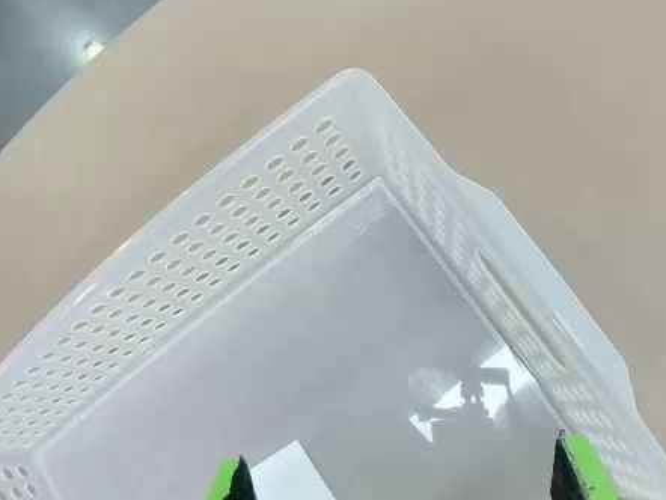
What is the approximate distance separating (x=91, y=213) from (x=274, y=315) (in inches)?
5.12

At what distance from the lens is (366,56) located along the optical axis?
0.901ft

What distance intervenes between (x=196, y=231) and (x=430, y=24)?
6.41 inches

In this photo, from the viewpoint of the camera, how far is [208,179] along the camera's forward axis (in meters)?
0.197

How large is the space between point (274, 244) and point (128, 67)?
0.523 feet

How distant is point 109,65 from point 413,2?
7.49 inches

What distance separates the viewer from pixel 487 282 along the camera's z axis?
0.214 meters

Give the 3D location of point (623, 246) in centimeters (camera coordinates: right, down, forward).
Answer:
(13.1, -0.3, 22.4)

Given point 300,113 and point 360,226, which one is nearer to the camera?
point 300,113

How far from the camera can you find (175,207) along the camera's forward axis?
0.654ft

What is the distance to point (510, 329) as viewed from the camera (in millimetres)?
219

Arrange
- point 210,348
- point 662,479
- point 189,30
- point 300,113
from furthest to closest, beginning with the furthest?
1. point 189,30
2. point 210,348
3. point 300,113
4. point 662,479

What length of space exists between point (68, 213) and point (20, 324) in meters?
0.074

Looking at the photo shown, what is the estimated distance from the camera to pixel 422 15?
27.3 centimetres

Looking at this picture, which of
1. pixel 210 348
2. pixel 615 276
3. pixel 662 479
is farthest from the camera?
pixel 210 348

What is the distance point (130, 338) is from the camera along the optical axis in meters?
0.252

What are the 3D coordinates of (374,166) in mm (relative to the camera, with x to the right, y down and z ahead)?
(19, -39, 250)

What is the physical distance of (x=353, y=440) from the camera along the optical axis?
23.7 centimetres

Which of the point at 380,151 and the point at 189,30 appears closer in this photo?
the point at 380,151

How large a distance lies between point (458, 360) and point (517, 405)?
0.033 metres

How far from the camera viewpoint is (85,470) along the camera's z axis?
0.267m

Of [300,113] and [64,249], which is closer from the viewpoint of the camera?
[300,113]

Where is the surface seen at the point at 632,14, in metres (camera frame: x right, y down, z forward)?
(0.158, -0.132, 0.246)
